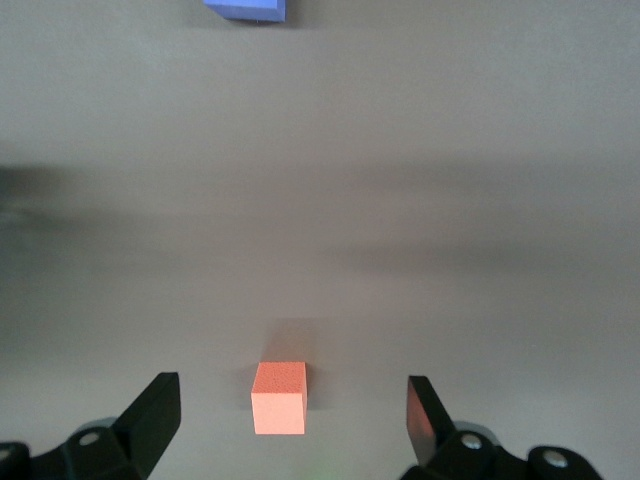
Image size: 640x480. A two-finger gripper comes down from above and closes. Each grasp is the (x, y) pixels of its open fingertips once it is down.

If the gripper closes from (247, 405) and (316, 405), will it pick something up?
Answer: Yes

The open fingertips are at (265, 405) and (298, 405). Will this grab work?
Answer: No

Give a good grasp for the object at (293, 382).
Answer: [[249, 395], [313, 395]]

